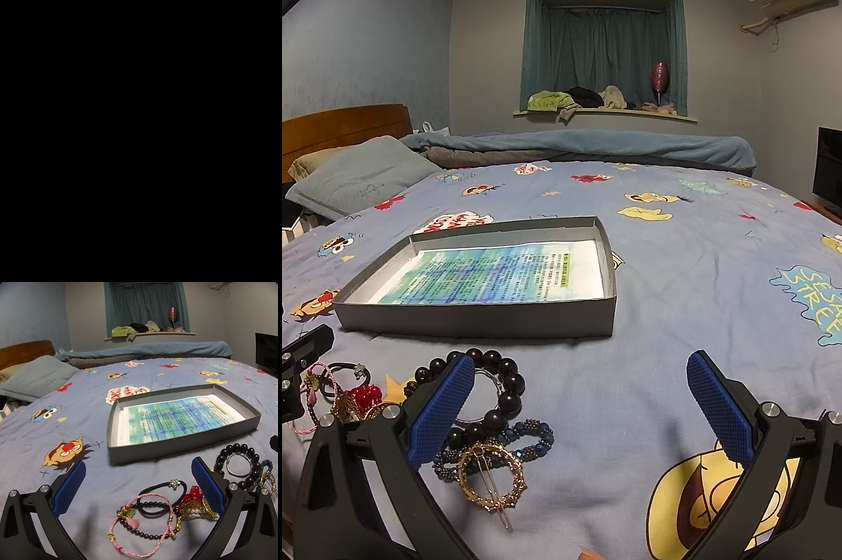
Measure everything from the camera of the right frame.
Operator: Please identify which of the spot at (462,148) and the shallow grey cardboard tray seen at (479,321) is nearest the camera.
Robot: Between the spot at (462,148) and the shallow grey cardboard tray seen at (479,321), the one more in the foreground is the shallow grey cardboard tray seen at (479,321).
Operator: Work out how far the spot at (462,148) is from the shallow grey cardboard tray seen at (479,321).
Robot: The shallow grey cardboard tray seen at (479,321) lies at a distance from the spot at (462,148) of about 125.4 centimetres.
Operator: Which lies at the greater depth: the spot at (706,206) or the spot at (735,251)?
Robot: Of the pair the spot at (706,206) and the spot at (735,251), the one farther out is the spot at (706,206).
Operator: In terms of distance to the camera, which is greater: the spot at (453,383) or the spot at (613,380)?
Robot: Of the spot at (453,383) and the spot at (613,380), the one with the larger depth is the spot at (613,380).
Operator: Camera-to-spot at (356,309) range?
Robot: The scene depth at the spot at (356,309) is 20.1 centimetres.
Operator: Tell me how far into the scene the spot at (665,459) sits, measured from the camera.
Robot: The spot at (665,459) is at a depth of 10.8 centimetres.
